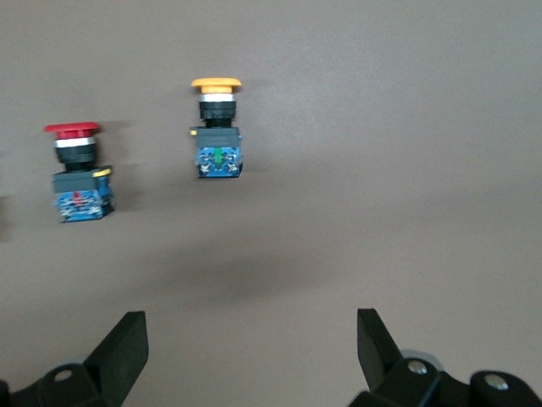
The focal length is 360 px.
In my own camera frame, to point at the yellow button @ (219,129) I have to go up.
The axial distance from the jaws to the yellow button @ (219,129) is 14 cm.
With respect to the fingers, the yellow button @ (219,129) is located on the left.
